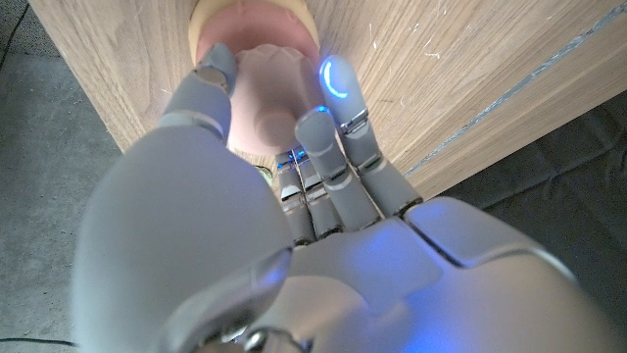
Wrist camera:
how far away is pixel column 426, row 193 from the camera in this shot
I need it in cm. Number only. 63.3
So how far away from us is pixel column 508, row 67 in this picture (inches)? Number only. 9.8
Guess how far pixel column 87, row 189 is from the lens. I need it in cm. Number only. 84.2
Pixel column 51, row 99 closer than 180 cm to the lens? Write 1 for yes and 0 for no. 1
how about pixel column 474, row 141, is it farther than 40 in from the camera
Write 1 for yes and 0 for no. 0
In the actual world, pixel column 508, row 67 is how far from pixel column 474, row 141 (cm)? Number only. 17.8
